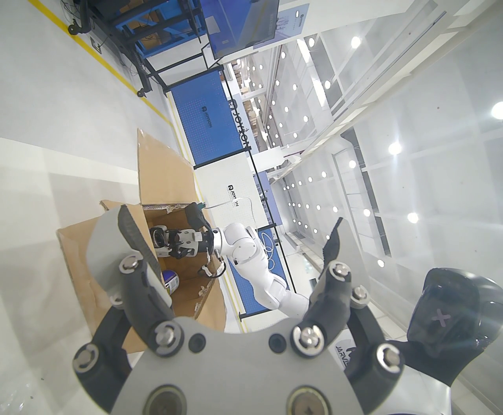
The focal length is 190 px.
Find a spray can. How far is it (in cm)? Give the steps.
Pixel: (171, 280)
Edges: (169, 270), (174, 291)
Apparent size = √((174 − 169)² + (291 − 270)²) = 22 px
True size ≈ 5.5 cm
Distance = focal length × true size ÷ apparent size = 190 × 5.5 ÷ 22 = 47.5 cm
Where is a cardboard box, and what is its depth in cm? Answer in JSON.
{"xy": [165, 175], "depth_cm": 36.8}
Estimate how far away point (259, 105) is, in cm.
666.5
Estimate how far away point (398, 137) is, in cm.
388.8
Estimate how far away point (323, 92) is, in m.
4.927
